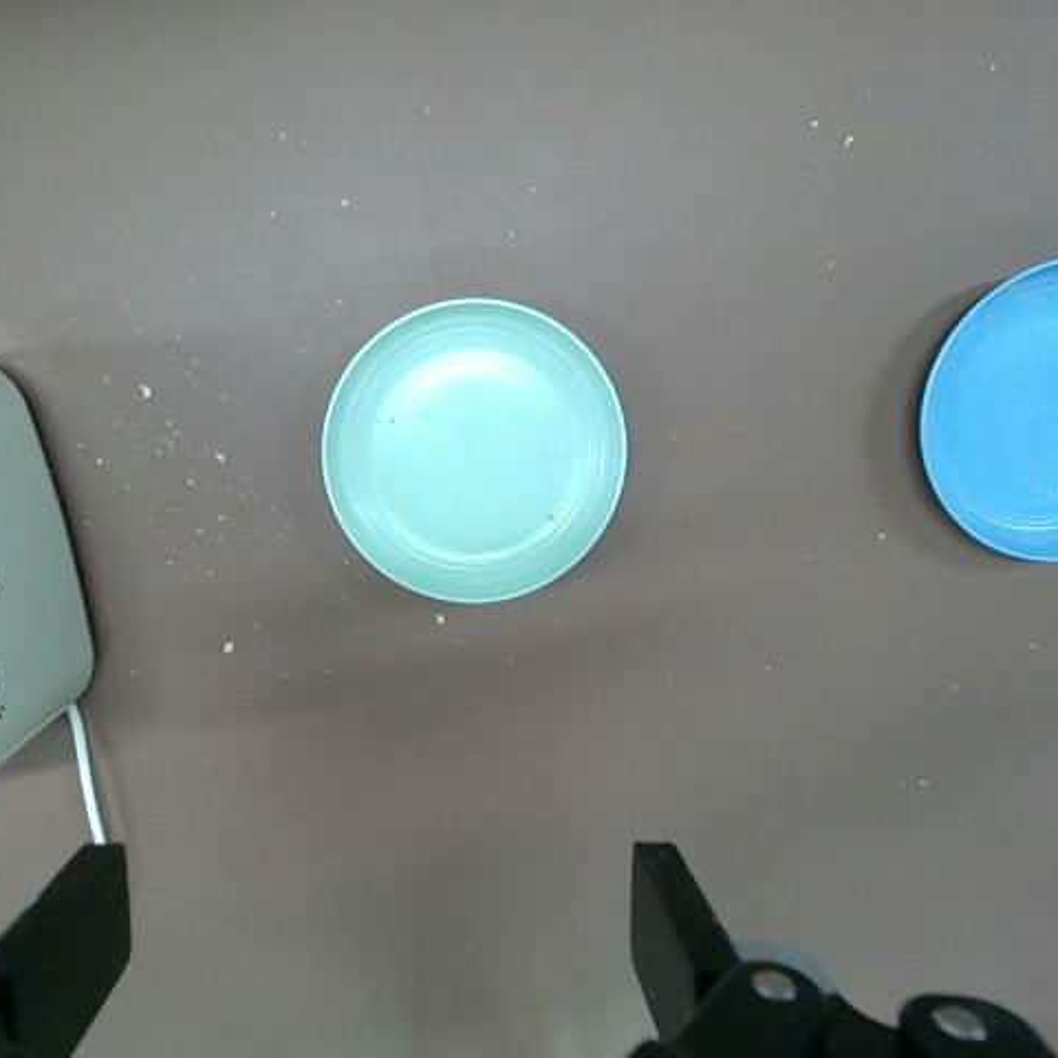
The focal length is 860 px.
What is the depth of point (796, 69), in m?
0.532
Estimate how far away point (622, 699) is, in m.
0.609
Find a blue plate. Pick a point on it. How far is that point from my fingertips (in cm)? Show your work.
Where the fingertips would meet: pixel (383, 861), depth: about 16.4 cm
Blue plate: pixel (1043, 406), depth: about 56.3 cm
Ahead = object depth - fingertip depth = 56.3 - 16.4 = 39.9 cm
Right of the fingertips: about 41.4 cm
Down from the fingertips: about -15.0 cm
Distance = sqrt(ahead^2 + right^2 + down^2) = sqrt(39.9^2 + 41.4^2 + (-15.0)^2) = 59.4 cm
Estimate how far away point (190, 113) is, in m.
0.536
